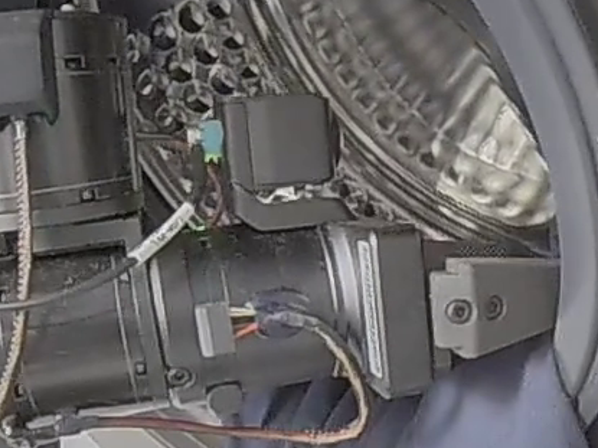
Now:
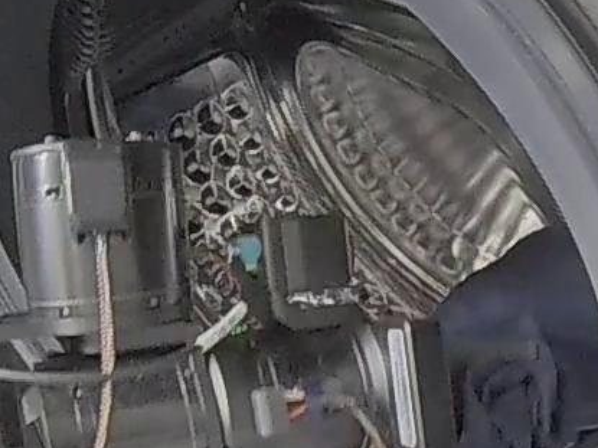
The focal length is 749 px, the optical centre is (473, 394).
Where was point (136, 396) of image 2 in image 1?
moved
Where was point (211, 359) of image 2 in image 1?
moved
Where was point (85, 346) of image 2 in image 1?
moved
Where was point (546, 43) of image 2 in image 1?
out of view
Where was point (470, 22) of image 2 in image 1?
out of view
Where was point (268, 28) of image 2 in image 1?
out of view
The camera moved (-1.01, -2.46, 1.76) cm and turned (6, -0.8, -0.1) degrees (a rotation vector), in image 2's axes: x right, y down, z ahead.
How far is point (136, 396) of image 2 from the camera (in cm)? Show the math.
Same point in image 1: it moved, so can't triangulate
Estimated depth ≈ 22.4 cm
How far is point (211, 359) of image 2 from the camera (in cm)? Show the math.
Same point in image 1: it moved, so can't triangulate
Estimated depth ≈ 23.7 cm
